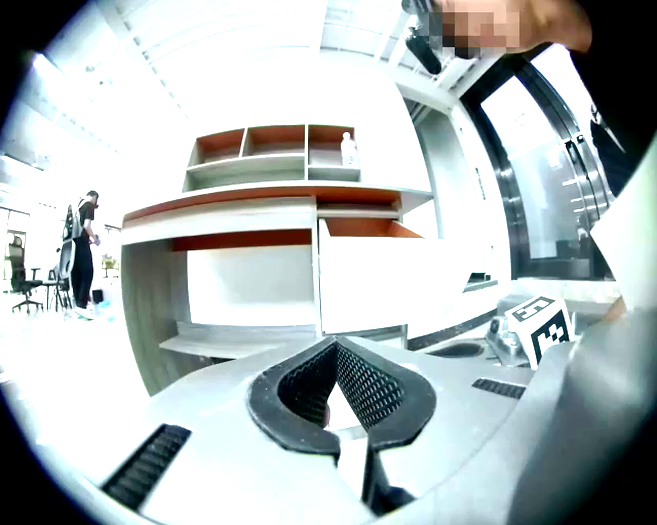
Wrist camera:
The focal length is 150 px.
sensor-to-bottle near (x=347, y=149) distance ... 25.0 in.
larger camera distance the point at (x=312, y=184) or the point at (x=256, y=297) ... The point at (x=256, y=297).
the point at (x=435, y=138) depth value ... 63.7 in.
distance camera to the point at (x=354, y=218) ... 13.7 in.
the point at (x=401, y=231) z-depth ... 12.8 in.
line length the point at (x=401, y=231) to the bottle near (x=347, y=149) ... 22.3 in.
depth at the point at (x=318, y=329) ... 12.8 in.
